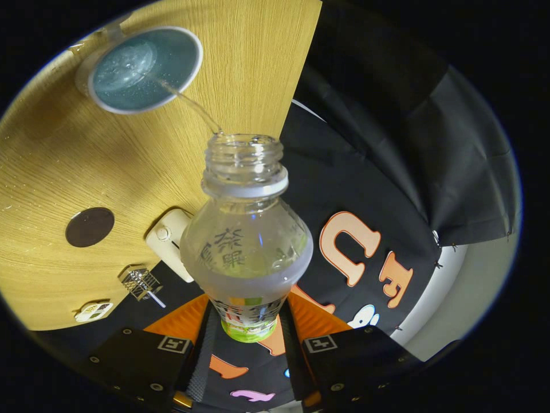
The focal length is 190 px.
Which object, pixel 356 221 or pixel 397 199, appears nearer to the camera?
pixel 356 221

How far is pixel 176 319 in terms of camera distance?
8.5cm

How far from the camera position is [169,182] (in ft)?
1.149

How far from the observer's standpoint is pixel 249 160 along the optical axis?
0.064m

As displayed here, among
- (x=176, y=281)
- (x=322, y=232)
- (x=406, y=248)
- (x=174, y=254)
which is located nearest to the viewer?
(x=174, y=254)

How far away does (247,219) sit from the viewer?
0.241 ft

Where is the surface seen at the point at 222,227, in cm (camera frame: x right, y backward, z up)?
(-2.1, -7.3, -1.0)

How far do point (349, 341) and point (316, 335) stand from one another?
20mm

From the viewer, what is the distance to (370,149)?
2.896ft

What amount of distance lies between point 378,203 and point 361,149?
1.128 ft

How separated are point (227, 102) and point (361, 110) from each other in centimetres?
70.0

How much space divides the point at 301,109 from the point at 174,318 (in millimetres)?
1135

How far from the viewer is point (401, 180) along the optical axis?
0.920 meters

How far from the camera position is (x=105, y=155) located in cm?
17.0

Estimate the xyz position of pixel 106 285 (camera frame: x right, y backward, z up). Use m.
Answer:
(-0.517, -0.353, -0.284)

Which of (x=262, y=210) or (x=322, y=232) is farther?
(x=322, y=232)

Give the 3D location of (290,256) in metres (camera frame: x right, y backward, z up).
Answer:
(0.007, -0.078, -0.024)

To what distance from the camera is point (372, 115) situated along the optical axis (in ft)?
2.277

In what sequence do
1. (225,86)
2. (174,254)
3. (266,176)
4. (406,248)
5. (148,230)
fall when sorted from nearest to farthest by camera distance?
1. (266,176)
2. (225,86)
3. (174,254)
4. (148,230)
5. (406,248)

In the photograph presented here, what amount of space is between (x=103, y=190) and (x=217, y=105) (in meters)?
0.265

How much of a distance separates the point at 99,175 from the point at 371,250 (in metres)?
1.002

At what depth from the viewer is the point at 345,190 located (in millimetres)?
867

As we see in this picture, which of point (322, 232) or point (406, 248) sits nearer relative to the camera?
point (322, 232)
